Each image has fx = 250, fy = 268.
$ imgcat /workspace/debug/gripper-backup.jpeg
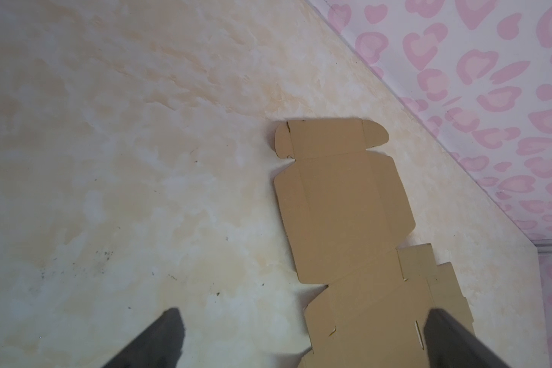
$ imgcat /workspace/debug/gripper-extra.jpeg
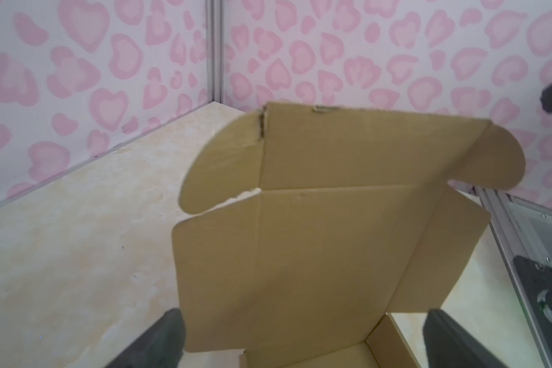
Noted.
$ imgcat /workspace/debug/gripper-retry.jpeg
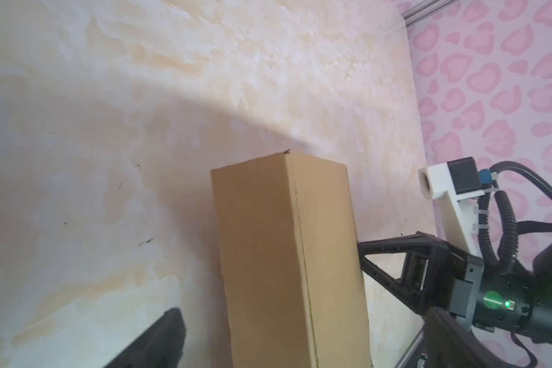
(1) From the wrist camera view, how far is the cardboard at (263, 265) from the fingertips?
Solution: From the end effector fingertips to the cardboard at (263, 265) it is 4.2 cm.
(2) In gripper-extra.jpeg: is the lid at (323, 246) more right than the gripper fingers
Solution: Yes
